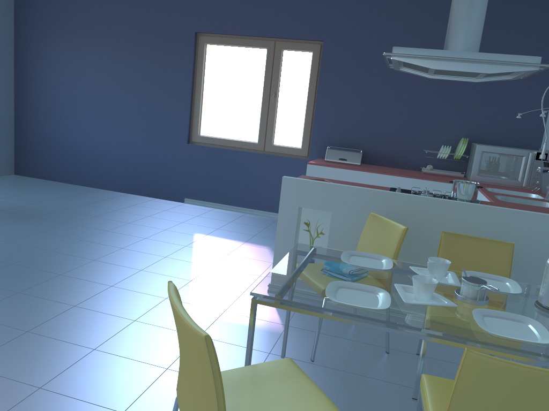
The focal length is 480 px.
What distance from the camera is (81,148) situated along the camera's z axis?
600 centimetres

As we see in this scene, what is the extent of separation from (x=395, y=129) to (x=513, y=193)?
134cm

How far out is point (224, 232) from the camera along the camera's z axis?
4616 millimetres

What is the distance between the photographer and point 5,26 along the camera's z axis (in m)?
5.85

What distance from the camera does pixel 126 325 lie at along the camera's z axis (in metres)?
2.56

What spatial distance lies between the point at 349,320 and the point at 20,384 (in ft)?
4.57

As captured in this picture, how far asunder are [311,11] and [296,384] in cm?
435

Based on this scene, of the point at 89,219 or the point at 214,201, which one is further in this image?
the point at 214,201

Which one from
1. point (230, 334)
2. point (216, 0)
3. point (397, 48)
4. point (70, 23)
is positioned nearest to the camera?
point (230, 334)

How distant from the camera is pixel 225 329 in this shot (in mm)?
2623

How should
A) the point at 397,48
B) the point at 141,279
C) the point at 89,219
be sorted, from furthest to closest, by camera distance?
the point at 89,219, the point at 141,279, the point at 397,48

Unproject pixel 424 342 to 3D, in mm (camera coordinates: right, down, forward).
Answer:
(668, 613, 2119)

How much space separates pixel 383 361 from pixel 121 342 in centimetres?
133

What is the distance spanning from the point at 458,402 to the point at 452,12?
2440mm

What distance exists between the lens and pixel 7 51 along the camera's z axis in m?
5.95

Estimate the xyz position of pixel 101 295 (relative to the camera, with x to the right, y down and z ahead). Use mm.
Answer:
(-1056, 547, 2896)

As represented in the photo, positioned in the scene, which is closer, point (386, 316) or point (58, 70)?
point (386, 316)

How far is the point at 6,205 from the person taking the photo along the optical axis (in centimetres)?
475

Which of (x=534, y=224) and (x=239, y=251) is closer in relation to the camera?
(x=534, y=224)

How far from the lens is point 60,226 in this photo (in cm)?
424

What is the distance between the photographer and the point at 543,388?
3.64 ft

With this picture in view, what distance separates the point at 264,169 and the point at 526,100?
107 inches

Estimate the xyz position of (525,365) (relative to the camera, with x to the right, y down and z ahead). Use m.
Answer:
(0.58, 0.37, 1.11)
